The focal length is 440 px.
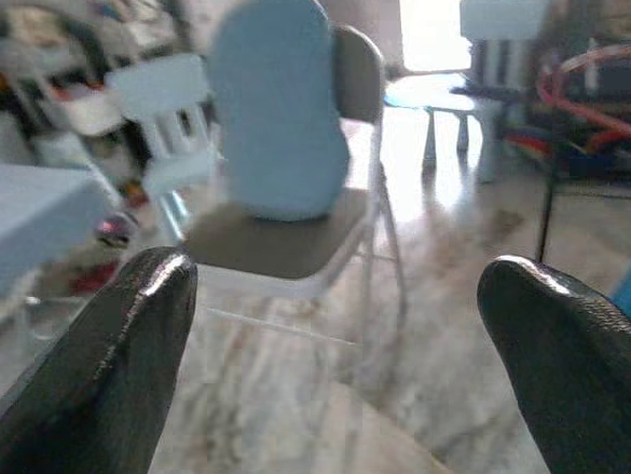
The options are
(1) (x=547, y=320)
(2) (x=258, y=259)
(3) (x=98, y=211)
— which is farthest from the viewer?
(2) (x=258, y=259)

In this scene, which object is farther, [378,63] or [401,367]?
[401,367]

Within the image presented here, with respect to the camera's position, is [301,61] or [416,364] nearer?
[301,61]

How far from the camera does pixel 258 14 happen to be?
2.840ft

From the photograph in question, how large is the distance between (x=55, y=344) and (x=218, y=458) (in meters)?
1.00

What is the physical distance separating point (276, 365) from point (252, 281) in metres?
0.41

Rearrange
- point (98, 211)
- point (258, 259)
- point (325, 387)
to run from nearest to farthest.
point (98, 211)
point (258, 259)
point (325, 387)

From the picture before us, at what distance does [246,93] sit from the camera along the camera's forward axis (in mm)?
889

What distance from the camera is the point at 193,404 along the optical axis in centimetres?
106.1

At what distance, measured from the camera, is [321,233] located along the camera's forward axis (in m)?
0.85

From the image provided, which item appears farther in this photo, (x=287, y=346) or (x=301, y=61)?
(x=287, y=346)

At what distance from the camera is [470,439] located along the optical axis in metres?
0.88

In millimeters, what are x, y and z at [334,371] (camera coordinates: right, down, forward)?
(48, 330, 1070)

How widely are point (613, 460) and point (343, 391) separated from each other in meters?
1.01

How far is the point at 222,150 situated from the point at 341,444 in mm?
668

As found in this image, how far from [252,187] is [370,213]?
0.809 ft

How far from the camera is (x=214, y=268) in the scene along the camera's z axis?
2.706 ft

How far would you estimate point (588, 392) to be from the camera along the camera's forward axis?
0.07m

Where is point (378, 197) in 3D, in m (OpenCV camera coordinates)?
(0.125, -0.079, 0.874)

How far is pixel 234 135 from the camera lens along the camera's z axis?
0.91m

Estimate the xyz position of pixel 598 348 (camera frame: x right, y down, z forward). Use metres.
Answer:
(0.043, 0.017, 0.066)

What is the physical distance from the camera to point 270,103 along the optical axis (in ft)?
2.85

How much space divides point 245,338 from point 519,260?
117.6 centimetres
